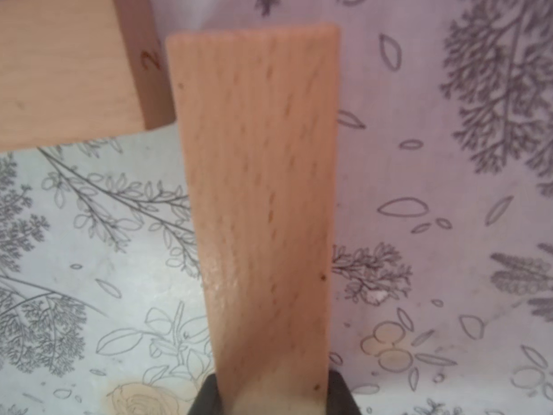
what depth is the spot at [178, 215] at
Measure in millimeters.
82 mm.
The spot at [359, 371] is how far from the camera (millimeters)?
92 mm.
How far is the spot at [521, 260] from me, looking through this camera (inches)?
2.9 in.
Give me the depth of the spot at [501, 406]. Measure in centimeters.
9.1 cm.
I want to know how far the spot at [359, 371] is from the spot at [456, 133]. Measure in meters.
0.069 m.
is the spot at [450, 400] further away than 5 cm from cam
Yes.
